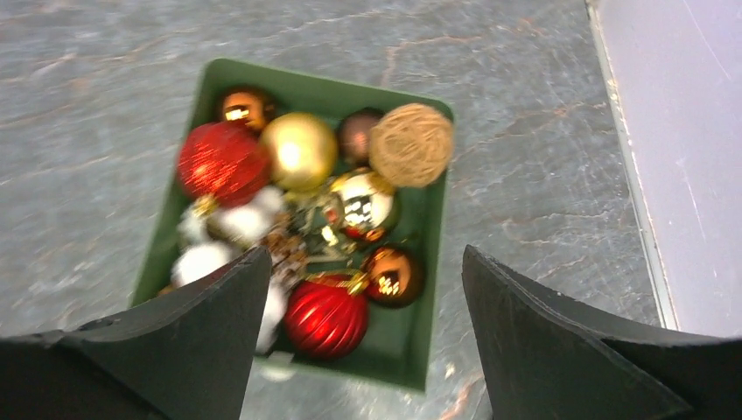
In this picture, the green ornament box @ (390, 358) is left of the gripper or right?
right
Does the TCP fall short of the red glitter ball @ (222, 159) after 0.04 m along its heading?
yes
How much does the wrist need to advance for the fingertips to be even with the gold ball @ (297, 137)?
approximately 12.4 cm
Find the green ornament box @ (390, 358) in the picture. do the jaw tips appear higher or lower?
higher
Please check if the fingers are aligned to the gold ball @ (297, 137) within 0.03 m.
no
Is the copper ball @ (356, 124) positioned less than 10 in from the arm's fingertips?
yes
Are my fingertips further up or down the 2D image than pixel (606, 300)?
up
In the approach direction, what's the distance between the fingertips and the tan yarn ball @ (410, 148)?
approximately 9.7 cm
